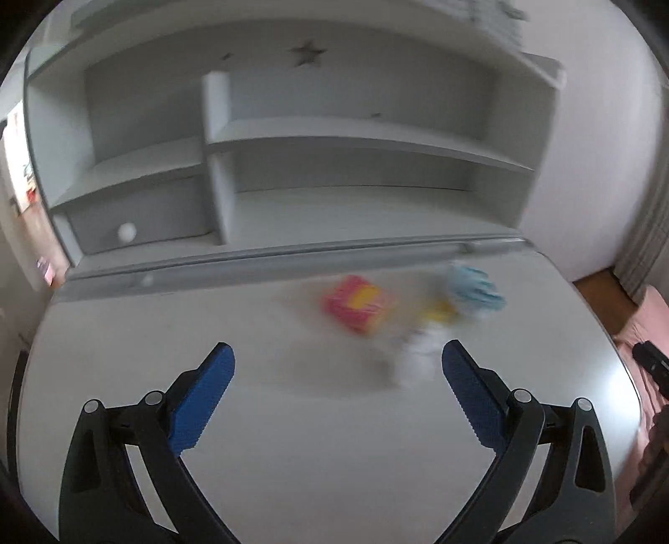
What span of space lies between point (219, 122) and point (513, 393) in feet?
1.101

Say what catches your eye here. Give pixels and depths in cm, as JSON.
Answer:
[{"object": "white crumple", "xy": [412, 362], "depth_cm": 17.2}, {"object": "red-and-yellow box", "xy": [358, 304], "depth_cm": 21.7}, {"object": "pale blue wad", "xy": [475, 289], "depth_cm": 21.9}, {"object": "grey desk", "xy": [293, 440], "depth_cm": 14.7}]

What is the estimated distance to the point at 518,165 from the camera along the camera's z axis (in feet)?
1.025

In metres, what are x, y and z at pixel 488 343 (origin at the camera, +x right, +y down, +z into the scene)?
(0.150, 0.066, 0.217)

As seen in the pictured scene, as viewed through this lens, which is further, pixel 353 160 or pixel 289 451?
pixel 353 160

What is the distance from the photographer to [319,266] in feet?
0.916

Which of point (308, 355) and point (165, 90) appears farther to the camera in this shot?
point (165, 90)

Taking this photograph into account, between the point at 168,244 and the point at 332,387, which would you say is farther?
the point at 168,244

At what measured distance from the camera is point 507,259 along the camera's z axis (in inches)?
12.95

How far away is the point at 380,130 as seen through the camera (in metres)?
0.287

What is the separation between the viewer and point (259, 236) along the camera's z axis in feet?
1.000

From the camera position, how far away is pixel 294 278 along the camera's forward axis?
262mm

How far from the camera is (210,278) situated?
0.252m

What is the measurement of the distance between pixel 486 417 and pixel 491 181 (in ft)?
1.674

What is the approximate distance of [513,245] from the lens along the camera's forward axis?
1.182ft

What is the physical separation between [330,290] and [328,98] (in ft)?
0.941

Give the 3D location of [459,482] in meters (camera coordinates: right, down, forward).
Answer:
(0.088, 0.147, 0.124)

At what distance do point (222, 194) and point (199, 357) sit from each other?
185 millimetres
